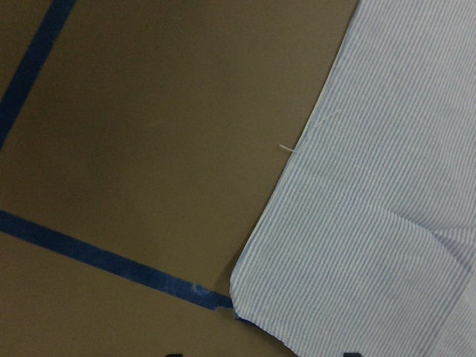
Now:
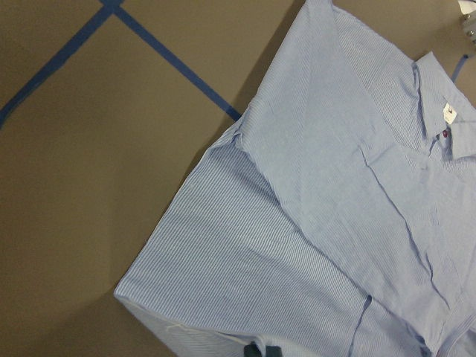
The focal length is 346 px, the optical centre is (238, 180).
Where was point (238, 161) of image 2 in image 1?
out of view
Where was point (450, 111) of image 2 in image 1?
out of view
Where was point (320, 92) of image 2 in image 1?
out of view
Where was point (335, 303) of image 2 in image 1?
out of view
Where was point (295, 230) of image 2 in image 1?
out of view
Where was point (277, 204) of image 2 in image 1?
out of view
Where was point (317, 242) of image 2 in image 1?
out of view
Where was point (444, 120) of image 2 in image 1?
out of view
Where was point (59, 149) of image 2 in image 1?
out of view
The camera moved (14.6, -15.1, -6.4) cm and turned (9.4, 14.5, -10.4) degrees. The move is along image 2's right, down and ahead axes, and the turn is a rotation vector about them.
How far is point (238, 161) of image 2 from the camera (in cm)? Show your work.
In image 1: out of view, so can't triangulate
Estimated depth ≈ 35.7 cm
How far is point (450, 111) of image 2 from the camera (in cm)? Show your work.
In image 1: out of view, so can't triangulate
Estimated depth ≈ 51.9 cm
